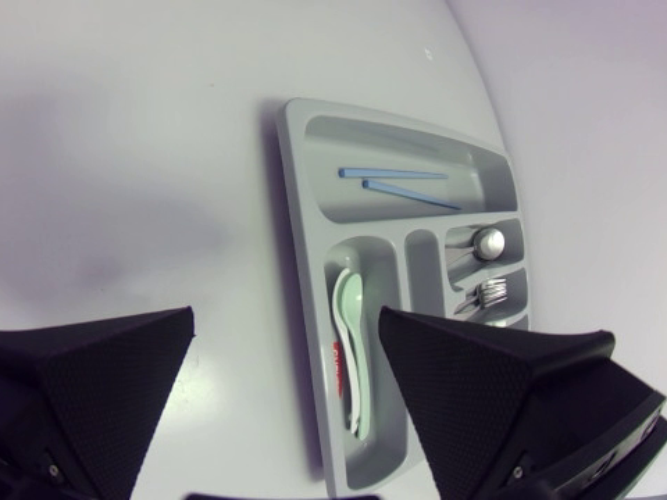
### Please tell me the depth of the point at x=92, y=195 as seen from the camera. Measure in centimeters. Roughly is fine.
Roughly 13 centimeters from the viewpoint.

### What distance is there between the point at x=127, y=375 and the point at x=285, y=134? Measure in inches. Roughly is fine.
Close to 6 inches.

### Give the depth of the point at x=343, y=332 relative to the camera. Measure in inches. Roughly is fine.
Depth: 8 inches.

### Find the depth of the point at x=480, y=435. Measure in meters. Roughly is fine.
Depth: 0.05 meters.

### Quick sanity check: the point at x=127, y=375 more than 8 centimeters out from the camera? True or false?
false

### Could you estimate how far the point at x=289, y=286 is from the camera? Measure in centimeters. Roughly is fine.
I'd say 20 centimeters.

